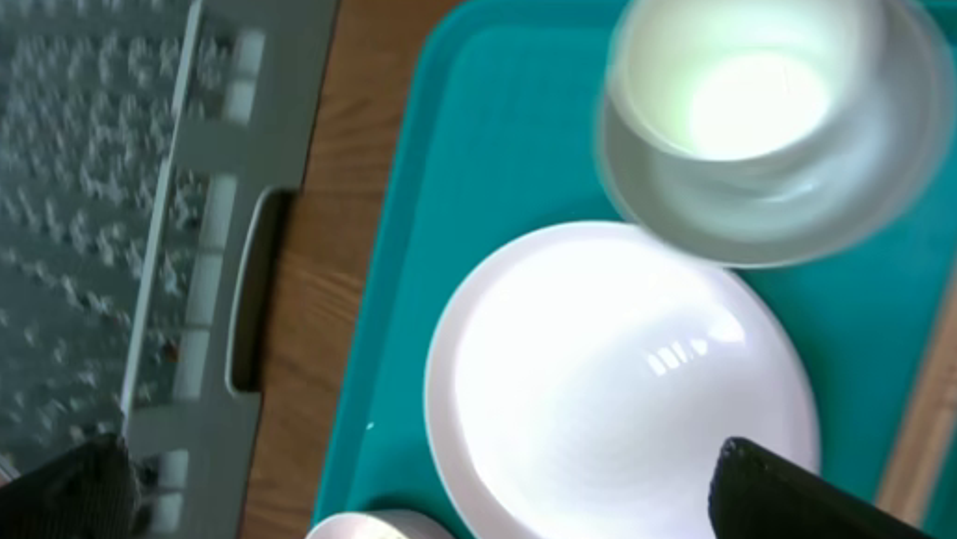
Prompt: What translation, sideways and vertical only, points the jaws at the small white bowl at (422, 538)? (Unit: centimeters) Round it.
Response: 0 right and 21 down

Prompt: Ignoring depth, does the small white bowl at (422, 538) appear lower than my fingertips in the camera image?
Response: yes

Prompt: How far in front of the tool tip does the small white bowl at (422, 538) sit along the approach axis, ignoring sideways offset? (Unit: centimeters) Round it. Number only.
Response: 16

